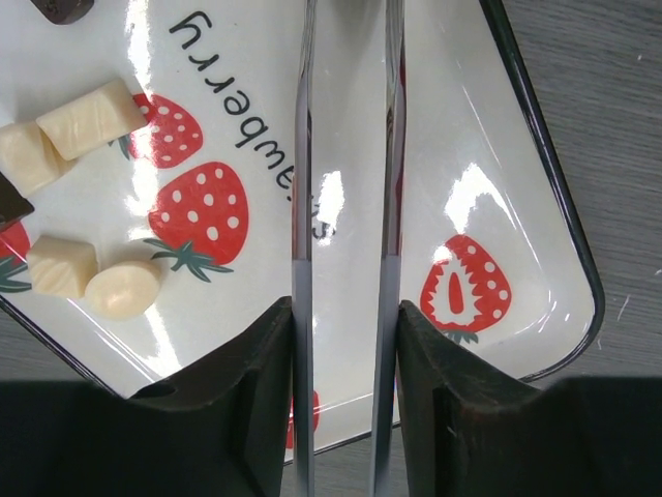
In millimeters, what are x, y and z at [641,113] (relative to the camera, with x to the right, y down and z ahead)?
(130, -56, 179)

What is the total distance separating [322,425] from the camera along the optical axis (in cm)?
27.6

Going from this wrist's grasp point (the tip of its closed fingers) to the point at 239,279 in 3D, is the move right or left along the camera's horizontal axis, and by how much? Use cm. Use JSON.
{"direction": "left", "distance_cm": 5.1}

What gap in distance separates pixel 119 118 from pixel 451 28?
132 millimetres

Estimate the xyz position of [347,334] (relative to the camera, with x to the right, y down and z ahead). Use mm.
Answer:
(9, 47, 245)

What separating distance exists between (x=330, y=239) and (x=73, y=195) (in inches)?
4.77

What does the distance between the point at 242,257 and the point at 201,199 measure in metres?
0.035

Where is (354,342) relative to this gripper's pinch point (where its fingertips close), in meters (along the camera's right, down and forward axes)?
(0.009, 0.032, 0.098)

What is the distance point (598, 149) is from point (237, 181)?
15.9 centimetres

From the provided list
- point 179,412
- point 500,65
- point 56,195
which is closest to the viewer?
point 179,412

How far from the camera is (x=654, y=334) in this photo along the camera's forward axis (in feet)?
0.773

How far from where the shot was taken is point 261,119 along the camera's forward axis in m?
0.189

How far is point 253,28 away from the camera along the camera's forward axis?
172mm

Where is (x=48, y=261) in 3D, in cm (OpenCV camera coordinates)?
(-13.3, 0.6, 21.6)

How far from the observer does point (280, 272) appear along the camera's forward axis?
228 mm

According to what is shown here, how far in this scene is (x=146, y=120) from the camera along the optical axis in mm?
193

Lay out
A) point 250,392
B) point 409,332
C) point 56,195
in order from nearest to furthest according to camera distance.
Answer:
point 250,392 → point 409,332 → point 56,195

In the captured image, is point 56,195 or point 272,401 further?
point 56,195

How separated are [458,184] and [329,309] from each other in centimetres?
9.3

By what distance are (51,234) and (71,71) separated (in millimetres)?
82

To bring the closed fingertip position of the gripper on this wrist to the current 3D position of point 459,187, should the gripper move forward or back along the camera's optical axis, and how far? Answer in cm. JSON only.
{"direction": "forward", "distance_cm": 4.8}

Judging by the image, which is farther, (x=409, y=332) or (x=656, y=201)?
(x=656, y=201)

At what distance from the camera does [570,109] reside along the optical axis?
7.11 inches

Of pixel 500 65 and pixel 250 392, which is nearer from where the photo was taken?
pixel 250 392

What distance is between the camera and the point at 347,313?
0.779 ft

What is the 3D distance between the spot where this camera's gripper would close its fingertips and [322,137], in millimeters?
79

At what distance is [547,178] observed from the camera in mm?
179
